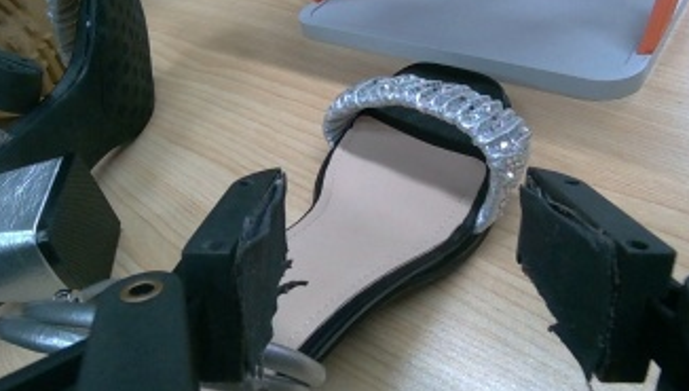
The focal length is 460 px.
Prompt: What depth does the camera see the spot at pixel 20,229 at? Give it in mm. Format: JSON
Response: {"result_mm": 176}

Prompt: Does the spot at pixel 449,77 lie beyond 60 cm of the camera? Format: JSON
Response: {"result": false}

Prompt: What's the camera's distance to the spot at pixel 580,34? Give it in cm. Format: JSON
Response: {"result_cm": 25.4}

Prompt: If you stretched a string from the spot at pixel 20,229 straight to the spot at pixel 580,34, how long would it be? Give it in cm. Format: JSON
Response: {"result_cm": 28.8}

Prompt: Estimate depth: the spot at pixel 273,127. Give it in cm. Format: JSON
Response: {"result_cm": 27.3}

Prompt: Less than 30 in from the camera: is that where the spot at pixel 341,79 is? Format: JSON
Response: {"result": true}

